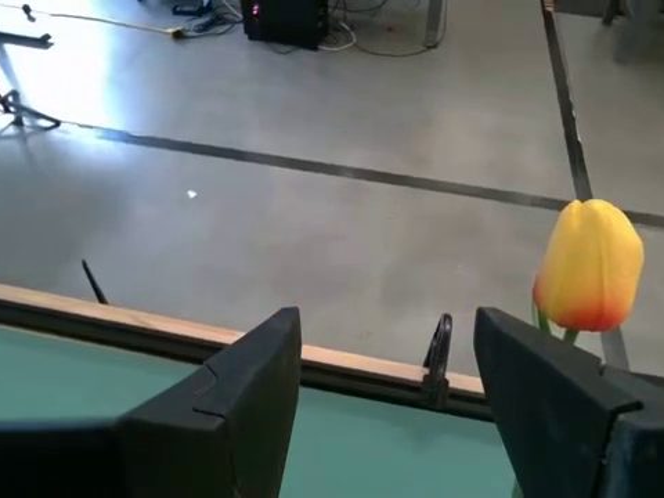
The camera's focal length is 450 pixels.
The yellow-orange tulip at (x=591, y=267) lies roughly 77 millimetres from the fingertips.
